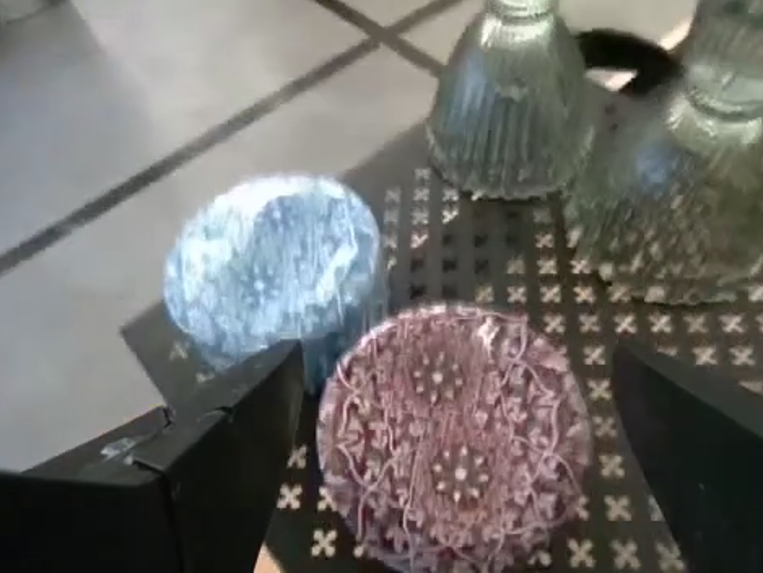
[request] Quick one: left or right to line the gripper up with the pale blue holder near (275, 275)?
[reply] left
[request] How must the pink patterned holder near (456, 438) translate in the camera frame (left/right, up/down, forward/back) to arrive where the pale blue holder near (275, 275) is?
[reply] left: 0.044 metres, up: 0.034 metres, forward: 0.025 metres
